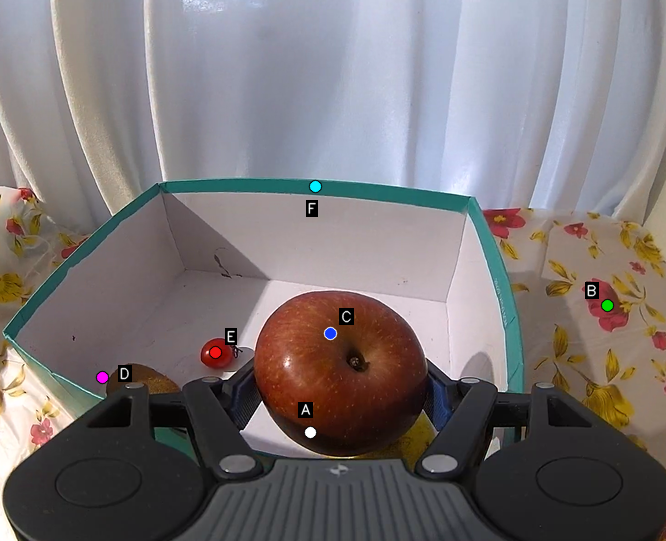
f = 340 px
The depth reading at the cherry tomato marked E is 9.8 inches.
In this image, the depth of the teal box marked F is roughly 10.6 inches.
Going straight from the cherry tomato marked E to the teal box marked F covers 6.0 inches.
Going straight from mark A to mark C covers 1.2 inches.
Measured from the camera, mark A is 3.7 inches away.
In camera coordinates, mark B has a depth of 11.4 inches.
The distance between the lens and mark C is 4.1 inches.
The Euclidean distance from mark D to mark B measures 20.2 inches.
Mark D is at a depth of 9.4 inches.
